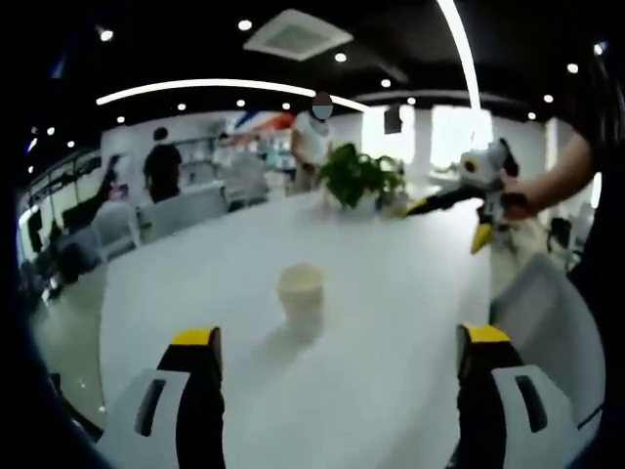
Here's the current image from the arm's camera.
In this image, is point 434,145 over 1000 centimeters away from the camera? no
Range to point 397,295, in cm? 42.3 centimeters
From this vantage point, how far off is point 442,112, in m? 3.961 meters
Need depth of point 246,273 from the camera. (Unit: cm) 51.5 centimeters
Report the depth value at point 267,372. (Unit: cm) 25.6 centimeters
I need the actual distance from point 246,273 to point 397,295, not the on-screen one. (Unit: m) 0.384 meters
